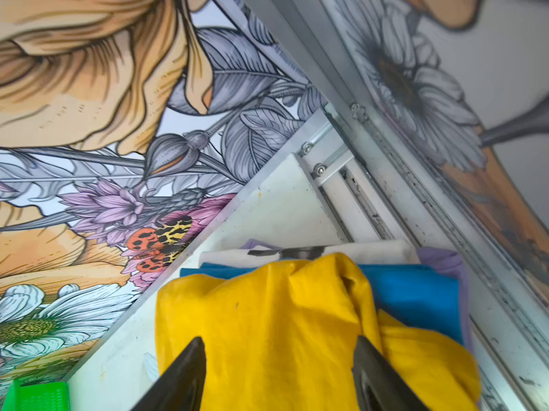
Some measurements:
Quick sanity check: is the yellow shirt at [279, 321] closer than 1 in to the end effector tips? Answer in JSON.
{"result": false}
